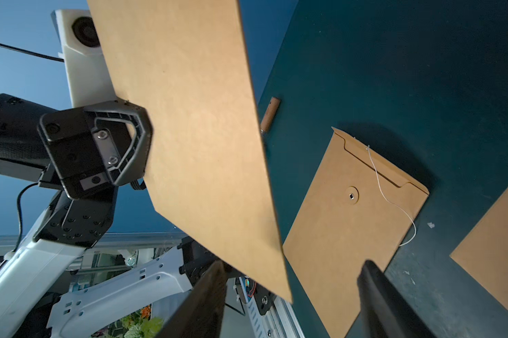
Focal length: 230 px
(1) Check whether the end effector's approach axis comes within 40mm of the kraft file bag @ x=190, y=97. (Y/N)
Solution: N.
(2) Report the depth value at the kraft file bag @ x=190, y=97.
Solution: The distance between the lens and the kraft file bag @ x=190, y=97 is 103mm.
